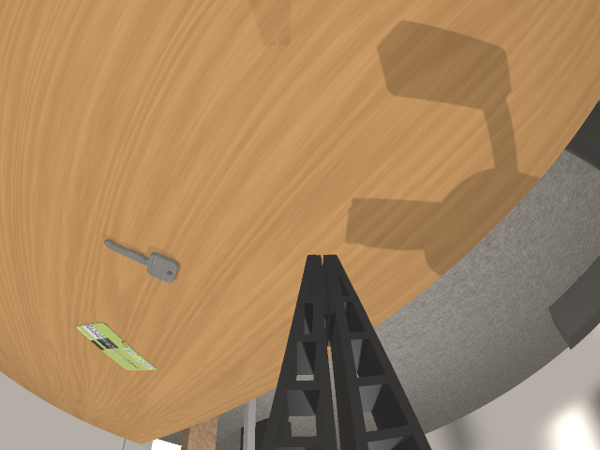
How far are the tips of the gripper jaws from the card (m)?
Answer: 0.255
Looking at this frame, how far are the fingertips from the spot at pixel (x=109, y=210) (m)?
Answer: 0.130
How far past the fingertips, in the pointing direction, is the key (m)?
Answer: 0.045
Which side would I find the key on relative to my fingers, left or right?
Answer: left
